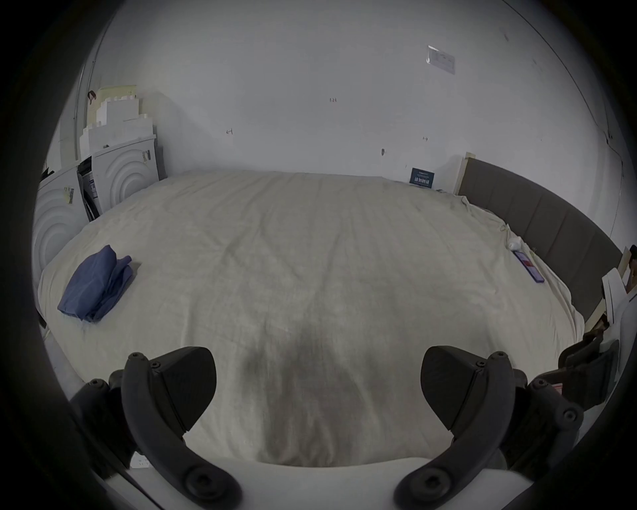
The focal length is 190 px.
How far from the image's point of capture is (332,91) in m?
0.808

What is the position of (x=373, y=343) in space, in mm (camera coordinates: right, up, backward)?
(70, -114, -221)

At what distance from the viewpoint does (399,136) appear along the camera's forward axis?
0.939m

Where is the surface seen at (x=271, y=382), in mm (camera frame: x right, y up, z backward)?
(-52, -138, -170)

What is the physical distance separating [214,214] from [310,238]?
291mm

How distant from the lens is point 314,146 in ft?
3.309

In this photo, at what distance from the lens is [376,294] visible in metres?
0.290

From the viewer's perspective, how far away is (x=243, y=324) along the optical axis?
0.738 feet

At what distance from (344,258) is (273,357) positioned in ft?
0.731

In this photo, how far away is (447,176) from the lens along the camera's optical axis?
1.041m

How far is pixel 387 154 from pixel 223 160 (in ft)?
3.483

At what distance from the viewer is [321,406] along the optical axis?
0.508 ft

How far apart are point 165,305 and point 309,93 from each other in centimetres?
118.8

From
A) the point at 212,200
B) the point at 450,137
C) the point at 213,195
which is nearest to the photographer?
the point at 212,200

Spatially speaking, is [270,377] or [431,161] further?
[431,161]

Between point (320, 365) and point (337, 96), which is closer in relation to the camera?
point (320, 365)

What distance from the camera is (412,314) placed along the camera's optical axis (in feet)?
0.855

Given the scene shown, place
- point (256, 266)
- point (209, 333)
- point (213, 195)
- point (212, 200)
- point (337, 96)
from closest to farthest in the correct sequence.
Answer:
1. point (209, 333)
2. point (256, 266)
3. point (212, 200)
4. point (213, 195)
5. point (337, 96)

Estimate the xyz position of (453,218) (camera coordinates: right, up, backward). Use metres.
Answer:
(0.534, 0.148, -0.616)

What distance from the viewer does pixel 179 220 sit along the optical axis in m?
0.431

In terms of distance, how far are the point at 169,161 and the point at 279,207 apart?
1.282m

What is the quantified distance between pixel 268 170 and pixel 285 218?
809 millimetres

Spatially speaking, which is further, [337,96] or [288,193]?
[337,96]
